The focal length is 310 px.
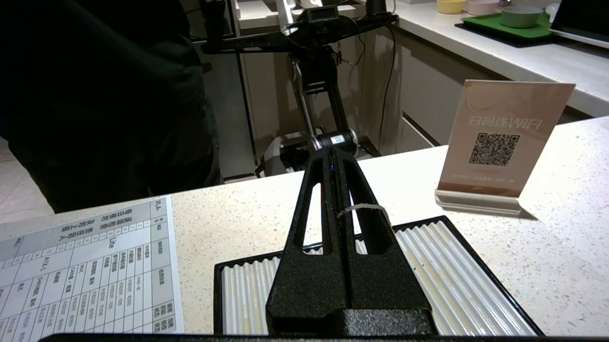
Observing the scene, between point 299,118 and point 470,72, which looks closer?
point 470,72

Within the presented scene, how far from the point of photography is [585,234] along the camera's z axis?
34.9 centimetres

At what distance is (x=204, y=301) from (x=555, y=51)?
103.8 cm

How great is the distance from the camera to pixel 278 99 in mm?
1671

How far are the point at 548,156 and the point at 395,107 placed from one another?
102.8 cm

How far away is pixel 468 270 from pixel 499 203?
0.925 ft

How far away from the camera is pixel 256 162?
73.82 inches

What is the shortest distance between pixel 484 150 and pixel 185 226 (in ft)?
1.211

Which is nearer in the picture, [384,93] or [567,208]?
[567,208]

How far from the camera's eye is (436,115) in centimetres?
116.1

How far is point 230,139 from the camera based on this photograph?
175.7 cm

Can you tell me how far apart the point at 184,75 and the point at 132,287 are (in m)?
0.389

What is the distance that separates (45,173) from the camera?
0.520 m

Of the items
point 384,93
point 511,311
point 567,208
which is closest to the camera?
point 511,311

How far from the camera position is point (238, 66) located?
1517mm

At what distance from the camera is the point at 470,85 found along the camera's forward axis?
1.045ft

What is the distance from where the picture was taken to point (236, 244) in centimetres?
36.1

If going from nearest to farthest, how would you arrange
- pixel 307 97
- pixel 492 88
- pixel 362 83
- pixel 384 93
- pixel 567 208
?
pixel 492 88 < pixel 567 208 < pixel 307 97 < pixel 384 93 < pixel 362 83

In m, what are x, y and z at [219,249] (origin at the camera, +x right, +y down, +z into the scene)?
(-0.099, 0.085, 0.356)

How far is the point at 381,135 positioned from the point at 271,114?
605 mm

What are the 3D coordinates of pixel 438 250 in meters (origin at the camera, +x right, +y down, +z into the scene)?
(0.069, 0.039, 0.161)

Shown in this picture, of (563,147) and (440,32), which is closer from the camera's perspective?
(563,147)

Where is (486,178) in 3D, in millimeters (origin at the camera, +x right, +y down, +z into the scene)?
(222, 5, 381)
